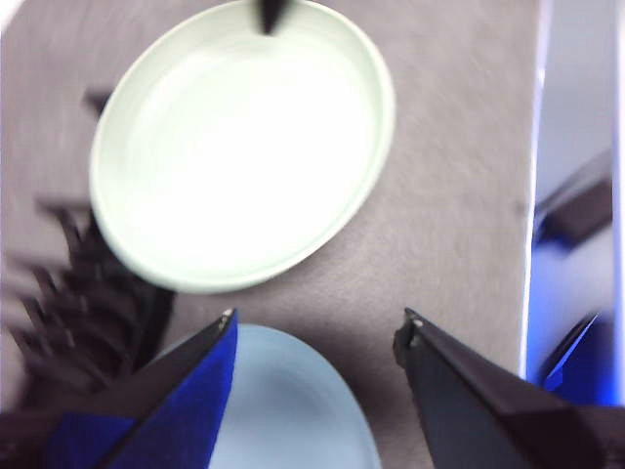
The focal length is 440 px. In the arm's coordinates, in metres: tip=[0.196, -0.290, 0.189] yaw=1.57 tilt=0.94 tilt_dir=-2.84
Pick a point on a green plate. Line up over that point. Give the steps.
Green plate: pixel (243, 146)
Going straight down, the gripper lands at: (437, 422)
Offset right in the image ≈ -0.101 m
Offset up in the image ≈ 0.183 m
Image right, in the arm's axes = (cos(yaw), sin(yaw)) = (cos(1.57), sin(1.57)) = (0.001, 1.000)
Image up, in the arm's axes = (-sin(yaw), cos(yaw)) = (-1.000, 0.001)
Move = offset right · image right + offset up · image up = -0.101 · (0.001, 1.000) + 0.183 · (-1.000, 0.001) = (-0.183, -0.101) m
Target = tip + move = (0.196, -0.290) + (-0.183, -0.101) = (0.013, -0.391) m
Length of the move = √((-0.183)² + (-0.101)²) = 0.209 m
Lined up already (within 0.02 m)? 0.209 ≥ 0.02, so no
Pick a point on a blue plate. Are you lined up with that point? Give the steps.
Blue plate: pixel (284, 410)
Going straight down, the gripper lands at: (437, 422)
Offset right in the image ≈ -0.098 m
Offset up in the image ≈ 0.011 m
Image right, in the arm's axes = (cos(yaw), sin(yaw)) = (cos(1.57), sin(1.57)) = (0.001, 1.000)
Image up, in the arm's axes = (-sin(yaw), cos(yaw)) = (-1.000, 0.001)
Move = offset right · image right + offset up · image up = -0.098 · (0.001, 1.000) + 0.011 · (-1.000, 0.001) = (-0.011, -0.098) m
Target = tip + move = (0.196, -0.290) + (-0.011, -0.098) = (0.185, -0.388) m
Length of the move = √((-0.011)² + (-0.098)²) = 0.099 m
Lined up (within 0.02 m)? 0.099 ≥ 0.02, so no
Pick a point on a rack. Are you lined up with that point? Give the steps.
Rack: pixel (88, 293)
Going straight down, the gripper lands at: (437, 422)
Offset right in the image ≈ -0.236 m
Offset up in the image ≈ 0.095 m
Image right, in the arm's axes = (cos(yaw), sin(yaw)) = (cos(1.57), sin(1.57)) = (0.001, 1.000)
Image up, in the arm's axes = (-sin(yaw), cos(yaw)) = (-1.000, 0.001)
Move = offset right · image right + offset up · image up = -0.236 · (0.001, 1.000) + 0.095 · (-1.000, 0.001) = (-0.095, -0.236) m
Target = tip + move = (0.196, -0.290) + (-0.095, -0.236) = (0.101, -0.526) m
Length of the move = √((-0.095)² + (-0.236)²) = 0.254 m
Lined up (within 0.02 m)? 0.254 ≥ 0.02, so no
